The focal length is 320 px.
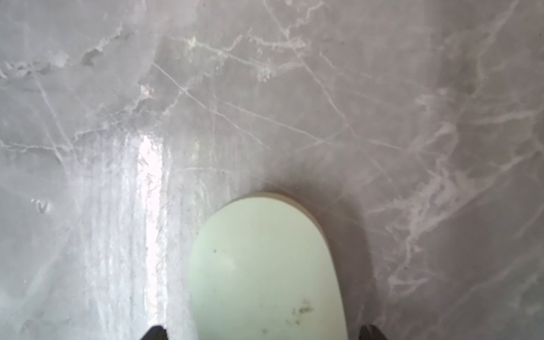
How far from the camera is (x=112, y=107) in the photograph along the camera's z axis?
0.114 metres

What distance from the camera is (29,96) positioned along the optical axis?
0.116 metres

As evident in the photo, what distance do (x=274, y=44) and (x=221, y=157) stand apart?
4.1cm

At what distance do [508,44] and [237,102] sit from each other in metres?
0.090

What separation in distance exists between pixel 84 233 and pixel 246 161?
64mm

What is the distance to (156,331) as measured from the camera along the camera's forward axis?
0.089 metres

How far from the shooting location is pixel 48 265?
0.118 metres

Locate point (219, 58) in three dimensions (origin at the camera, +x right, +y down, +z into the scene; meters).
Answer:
(-0.018, -0.037, 0.111)

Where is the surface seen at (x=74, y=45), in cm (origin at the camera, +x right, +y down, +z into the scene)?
(-7.2, -4.3, 11.5)

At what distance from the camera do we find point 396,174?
108mm

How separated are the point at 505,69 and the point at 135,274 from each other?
141 mm

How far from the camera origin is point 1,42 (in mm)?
116

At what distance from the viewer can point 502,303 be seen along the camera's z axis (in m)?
0.107

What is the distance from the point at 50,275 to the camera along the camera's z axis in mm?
118

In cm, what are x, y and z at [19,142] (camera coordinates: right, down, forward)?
(-9.4, -1.0, 11.7)

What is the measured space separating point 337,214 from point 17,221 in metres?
0.117

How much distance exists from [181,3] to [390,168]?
0.296ft

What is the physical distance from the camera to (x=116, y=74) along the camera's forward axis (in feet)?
0.373
